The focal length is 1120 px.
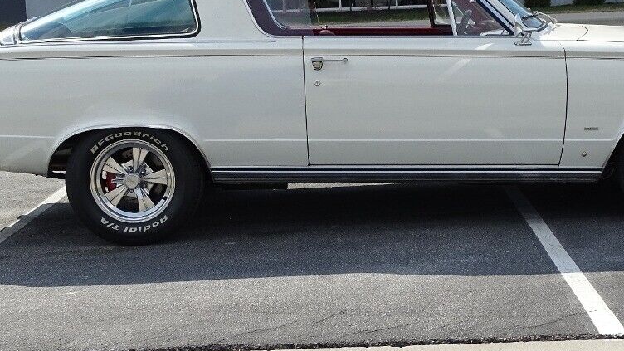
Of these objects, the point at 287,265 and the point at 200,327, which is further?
the point at 287,265

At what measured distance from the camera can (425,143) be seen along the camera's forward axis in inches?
240

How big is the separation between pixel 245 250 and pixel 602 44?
7.44ft

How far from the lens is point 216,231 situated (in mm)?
6644

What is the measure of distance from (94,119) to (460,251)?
2119mm

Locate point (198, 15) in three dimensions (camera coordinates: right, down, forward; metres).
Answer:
(-0.63, -0.89, 6.20)

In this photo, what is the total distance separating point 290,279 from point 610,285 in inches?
61.3

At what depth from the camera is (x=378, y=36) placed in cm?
611

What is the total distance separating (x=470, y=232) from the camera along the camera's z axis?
6.31 meters

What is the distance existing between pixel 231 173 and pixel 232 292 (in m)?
1.00

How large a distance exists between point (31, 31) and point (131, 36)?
1.97 ft

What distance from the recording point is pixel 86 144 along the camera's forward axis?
6.20 meters

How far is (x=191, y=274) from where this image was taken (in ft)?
19.0

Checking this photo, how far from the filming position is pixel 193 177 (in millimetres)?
6196

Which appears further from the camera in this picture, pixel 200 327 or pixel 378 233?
pixel 378 233

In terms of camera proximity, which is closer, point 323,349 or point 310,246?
point 323,349

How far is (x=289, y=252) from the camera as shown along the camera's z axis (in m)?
6.11

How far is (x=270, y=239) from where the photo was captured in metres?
6.41

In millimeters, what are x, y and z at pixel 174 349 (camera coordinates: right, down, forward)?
(-566, 719, 4644)

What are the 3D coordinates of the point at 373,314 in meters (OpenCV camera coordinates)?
(0.28, 0.62, 4.97)

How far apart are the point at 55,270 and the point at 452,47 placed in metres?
2.44
